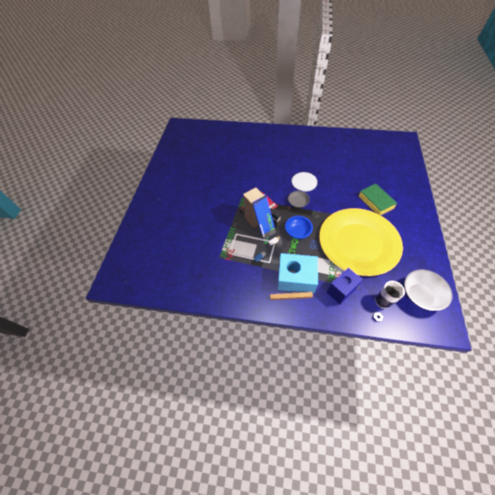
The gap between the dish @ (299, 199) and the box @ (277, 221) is 82 mm.
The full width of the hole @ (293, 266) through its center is 40 mm.
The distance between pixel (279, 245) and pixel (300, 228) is 113 mm.
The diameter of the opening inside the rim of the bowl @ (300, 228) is 77 mm.
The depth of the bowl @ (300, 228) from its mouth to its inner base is 23 mm.
